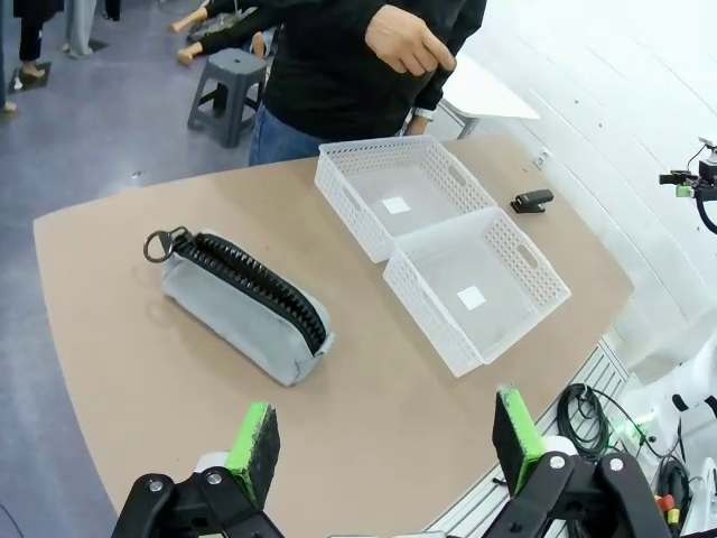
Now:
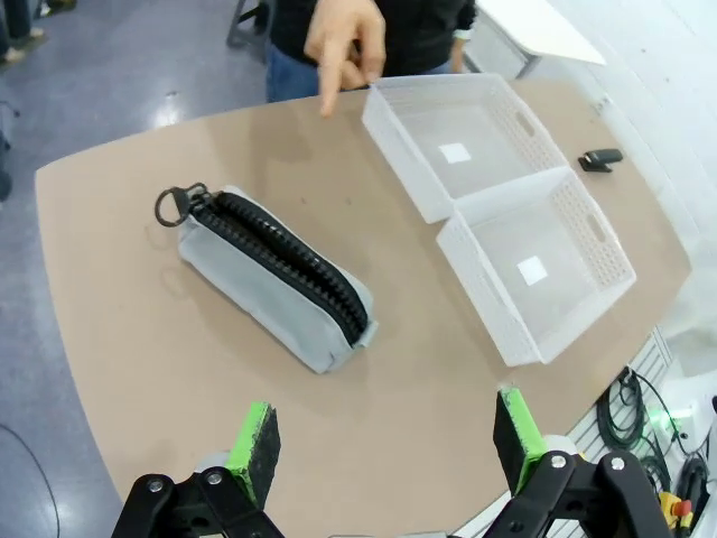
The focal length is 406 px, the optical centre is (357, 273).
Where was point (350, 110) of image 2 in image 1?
[304, 174]
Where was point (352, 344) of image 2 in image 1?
[314, 353]
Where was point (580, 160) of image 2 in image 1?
[512, 204]
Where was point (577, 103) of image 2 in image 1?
[509, 155]
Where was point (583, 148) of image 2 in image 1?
[515, 193]
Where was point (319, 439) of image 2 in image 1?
[291, 443]
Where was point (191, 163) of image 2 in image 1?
[170, 217]
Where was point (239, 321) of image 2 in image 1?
[216, 344]
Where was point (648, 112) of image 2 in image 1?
[585, 159]
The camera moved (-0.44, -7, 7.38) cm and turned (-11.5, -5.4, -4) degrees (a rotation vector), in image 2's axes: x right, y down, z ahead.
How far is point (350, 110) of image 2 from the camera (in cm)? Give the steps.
Match in image 1: (304, 174)
Lens distortion: too large to triangulate
Depth ≈ 57.8 cm
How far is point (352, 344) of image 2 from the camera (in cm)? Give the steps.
Match in image 1: (314, 353)
Lens distortion: small
With the camera's turn undone = (314, 353) rotated by (11.5, 5.4, 4) degrees = (350, 269)
Parallax in y = 269 - 344 = -75 px
Pixels from centre = 269 - 273 = -4 px
Depth = (focal length * move down - pixels from centre * move ahead) / parallax = (406 * (-7) - (-4) * 7.38) / (-75) = (-2842 - (-29.52)) / (-75) = -2812.48 / (-75) = 37.5 cm
